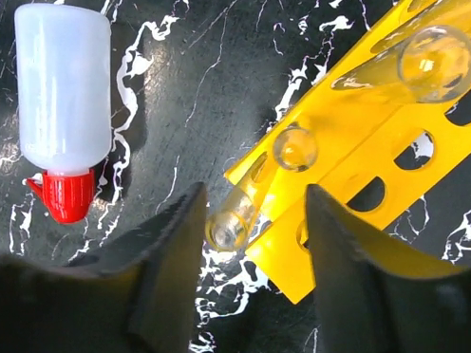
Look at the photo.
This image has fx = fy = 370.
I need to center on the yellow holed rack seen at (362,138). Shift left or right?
Right
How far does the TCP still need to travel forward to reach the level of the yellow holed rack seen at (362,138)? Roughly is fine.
0.04 meters
